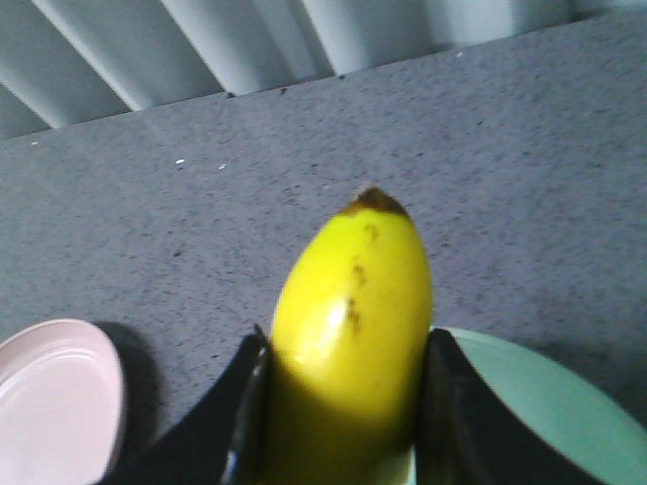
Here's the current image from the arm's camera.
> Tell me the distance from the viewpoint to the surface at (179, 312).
Roughly 386 mm.
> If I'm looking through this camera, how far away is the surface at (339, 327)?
Roughly 88 mm.
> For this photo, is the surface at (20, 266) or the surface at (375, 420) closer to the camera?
The surface at (375, 420).
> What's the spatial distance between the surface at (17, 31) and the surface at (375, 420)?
Roughly 647 mm.
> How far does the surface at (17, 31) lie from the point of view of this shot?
Roughly 556 mm.
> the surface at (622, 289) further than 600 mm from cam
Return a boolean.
False
